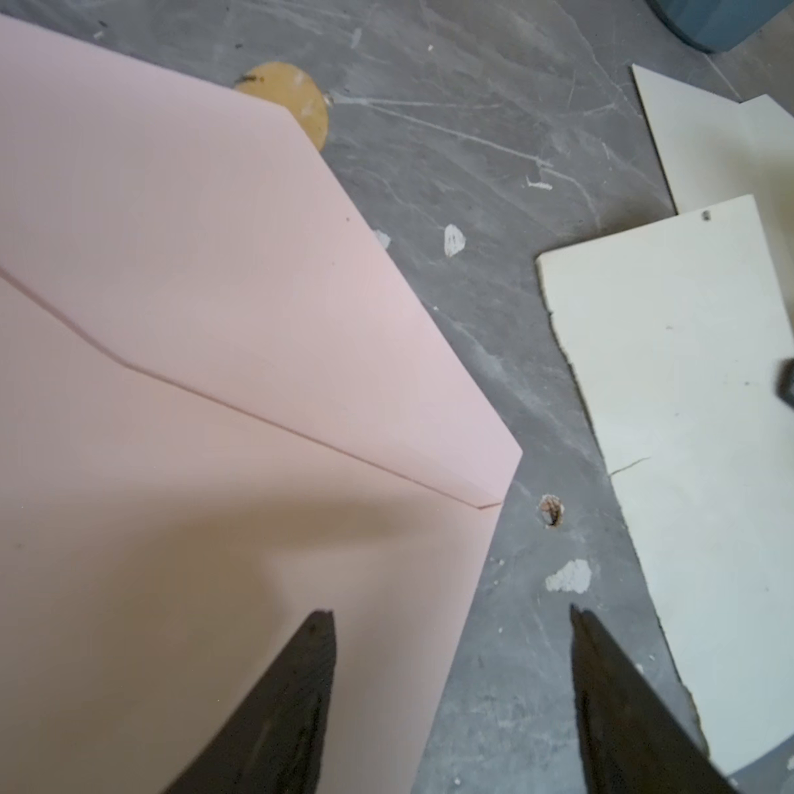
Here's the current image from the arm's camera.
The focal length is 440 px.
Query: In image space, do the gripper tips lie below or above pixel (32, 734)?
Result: above
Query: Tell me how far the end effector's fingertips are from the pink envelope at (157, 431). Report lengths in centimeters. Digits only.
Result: 8.2
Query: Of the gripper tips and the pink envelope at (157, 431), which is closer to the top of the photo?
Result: the pink envelope at (157, 431)
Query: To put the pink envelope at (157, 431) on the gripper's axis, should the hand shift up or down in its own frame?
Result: up
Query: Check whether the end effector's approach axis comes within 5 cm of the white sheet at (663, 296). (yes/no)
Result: no
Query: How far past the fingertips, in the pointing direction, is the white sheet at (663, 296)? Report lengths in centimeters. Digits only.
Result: 11.8
